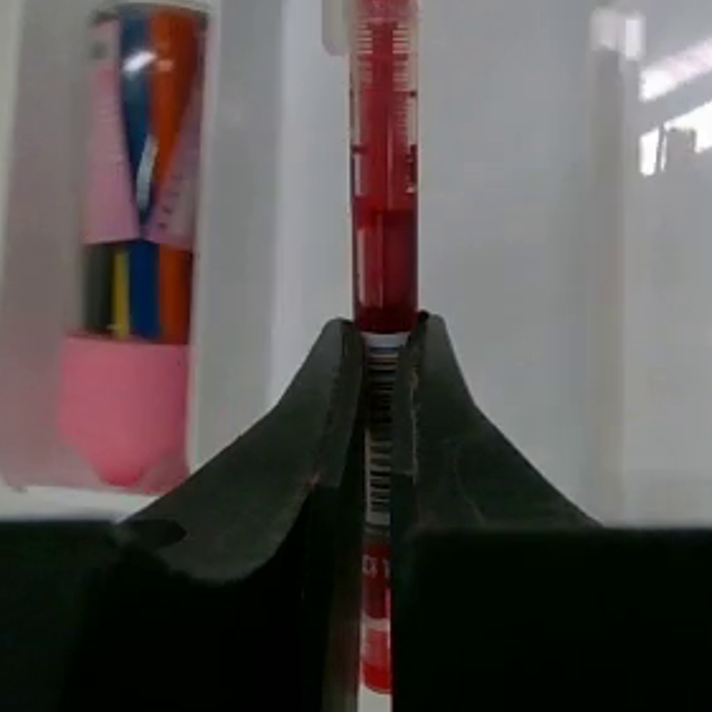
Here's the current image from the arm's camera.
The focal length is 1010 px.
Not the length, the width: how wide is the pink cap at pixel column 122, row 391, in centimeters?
3.5 centimeters
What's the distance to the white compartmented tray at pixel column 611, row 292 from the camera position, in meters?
0.252 meters
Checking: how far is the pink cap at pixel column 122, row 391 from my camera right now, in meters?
0.263 meters
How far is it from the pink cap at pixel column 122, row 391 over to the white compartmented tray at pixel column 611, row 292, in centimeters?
13.0 centimeters
